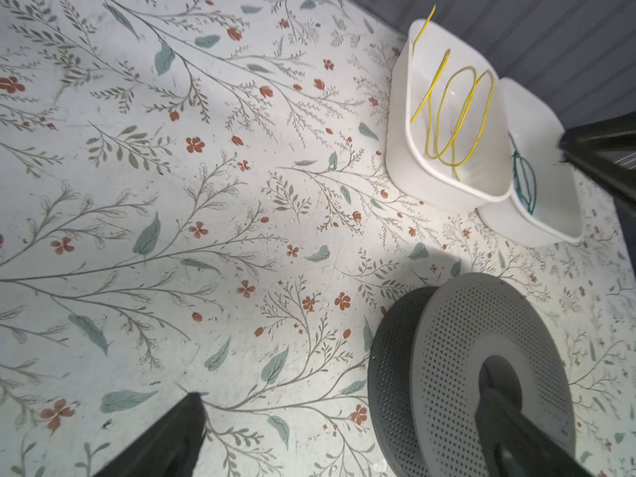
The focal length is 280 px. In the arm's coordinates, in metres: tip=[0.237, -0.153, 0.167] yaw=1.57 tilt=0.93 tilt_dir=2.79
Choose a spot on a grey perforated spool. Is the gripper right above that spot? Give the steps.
Grey perforated spool: at (391, 350)
Where the gripper would land: (255, 387)
Gap right in the image ≈ 0.128 m
Gap up in the image ≈ 0.028 m
Image right, in the arm's axes = (cos(yaw), sin(yaw)) = (cos(1.57), sin(1.57)) = (0.001, 1.000)
Image up, in the arm's axes = (-sin(yaw), cos(yaw)) = (-1.000, 0.001)
Move = gap right × image right + gap up × image up = 0.128 × (0.001, 1.000) + 0.028 × (-1.000, 0.001) = (-0.028, 0.128) m
Goal = tip + move = (0.237, -0.153) + (-0.028, 0.128) = (0.209, -0.025) m
Length of the move = √((-0.028)² + 0.128²) = 0.131 m
Lined up (within 0.02 m)? 0.131 ≥ 0.02, so no
